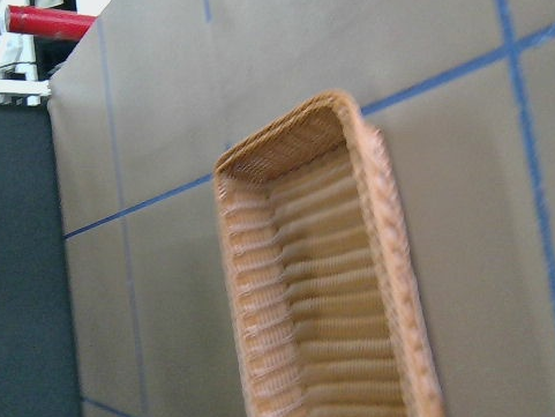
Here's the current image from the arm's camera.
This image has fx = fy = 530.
- which is nearer, the surface at (372, 293) or the surface at (475, 308)
- The surface at (475, 308).
- which is nearer, the surface at (473, 185) or the surface at (68, 414)
- The surface at (473, 185).
- which is nearer, the surface at (464, 179) or the surface at (13, 302)
- The surface at (464, 179).
- How far from the camera would you say the surface at (28, 391) is (cm)?
- 126.4 cm from the camera.
- What's the distance between the surface at (475, 308) and the surface at (473, 185) (cm)?
- Best guess: 10.1 cm.
